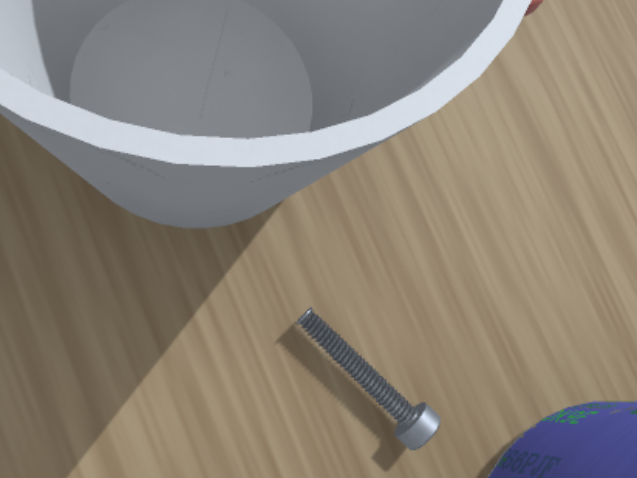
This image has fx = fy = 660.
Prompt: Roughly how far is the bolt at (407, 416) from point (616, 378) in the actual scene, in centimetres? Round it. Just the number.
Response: 6

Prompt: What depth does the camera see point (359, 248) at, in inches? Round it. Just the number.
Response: 6

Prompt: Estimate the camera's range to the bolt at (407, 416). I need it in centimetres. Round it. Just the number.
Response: 14

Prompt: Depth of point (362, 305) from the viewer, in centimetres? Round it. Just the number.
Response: 15

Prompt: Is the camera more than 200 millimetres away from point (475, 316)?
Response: no

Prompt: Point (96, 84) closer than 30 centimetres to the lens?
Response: yes

